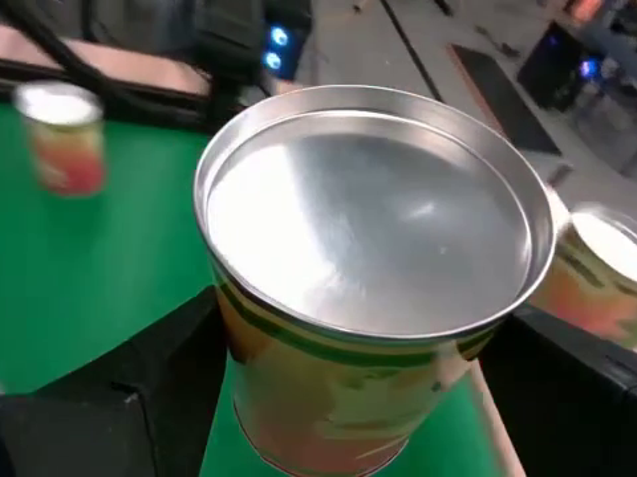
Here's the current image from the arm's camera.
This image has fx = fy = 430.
Query: How much distance separates the camera from the point at [133, 449]?
Result: The z-distance from the camera to the point at [133, 449] is 6 cm.
Query: How much distance separates the camera from the point at [558, 51]?
Result: The z-distance from the camera to the point at [558, 51] is 315 cm.
Query: How much distance separates the camera from the point at [308, 28]?
Result: The z-distance from the camera to the point at [308, 28] is 191 cm.
Query: How much distance separates the camera from the point at [629, 184]?
Result: The z-distance from the camera to the point at [629, 184] is 278 cm.
Query: How much distance separates the camera from the point at [209, 365]?
Result: The z-distance from the camera to the point at [209, 365] is 9 cm.
Query: How much distance separates the camera from the point at [429, 86]?
Result: The z-distance from the camera to the point at [429, 86] is 292 cm.
Query: What distance separates the point at [417, 56] from the camera?
Result: The point at [417, 56] is at a depth of 321 cm.
